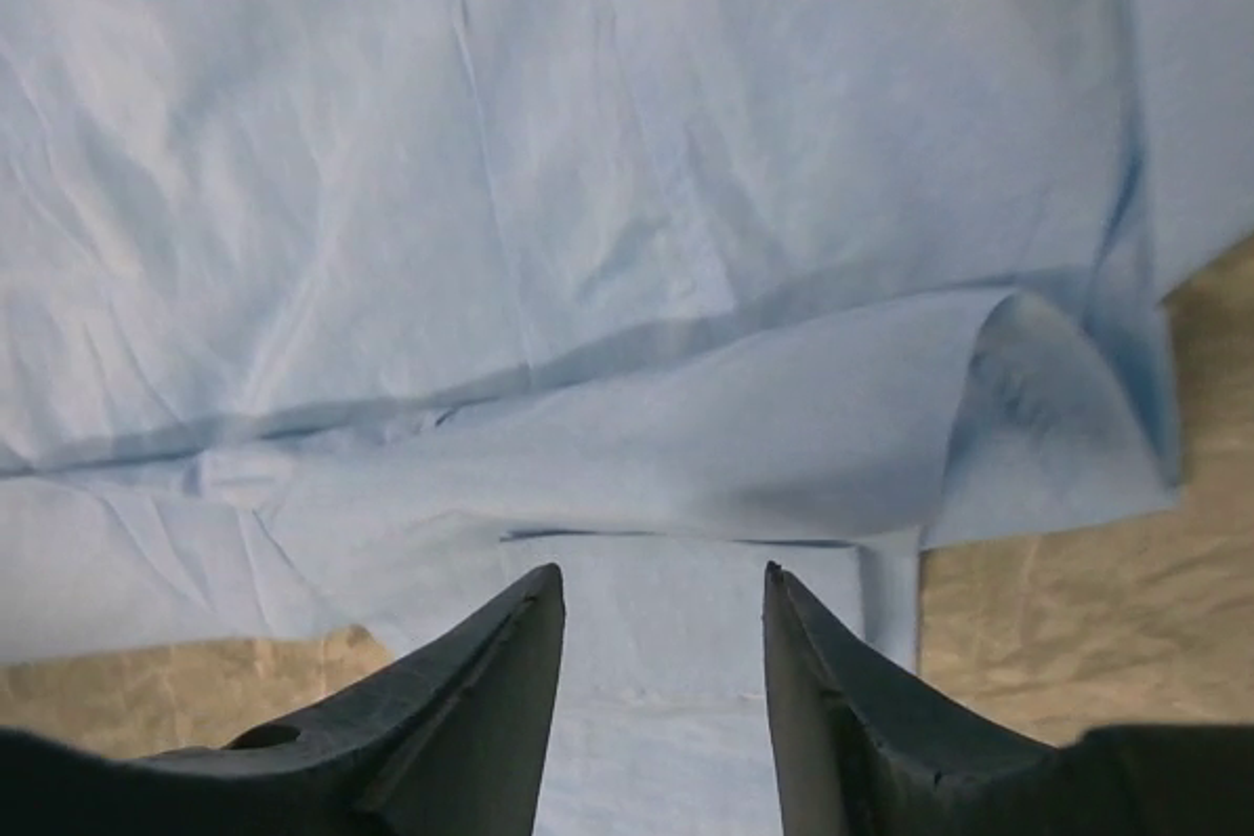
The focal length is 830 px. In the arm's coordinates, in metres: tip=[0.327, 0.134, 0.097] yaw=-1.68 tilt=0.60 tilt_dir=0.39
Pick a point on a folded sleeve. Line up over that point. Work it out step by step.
Folded sleeve: pixel (694, 437)
Spot straight below the gripper: (744, 481)
Offset right in the image ≈ -0.012 m
Offset up in the image ≈ 0.010 m
Image right, in the arm's axes = (cos(yaw), sin(yaw)) = (cos(-1.68), sin(-1.68)) = (-0.109, -0.994)
Image up, in the arm's axes = (-sin(yaw), cos(yaw)) = (0.994, -0.109)
Move = offset right · image right + offset up · image up = -0.012 · (-0.109, -0.994) + 0.010 · (0.994, -0.109) = (0.011, 0.011) m
Goal = tip + move = (0.327, 0.134) + (0.011, 0.011) = (0.338, 0.145) m
Length of the move = √(0.011² + 0.011²) = 0.016 m
Lined up to begin with (within 0.02 m)? 0.016 < 0.02, so yes
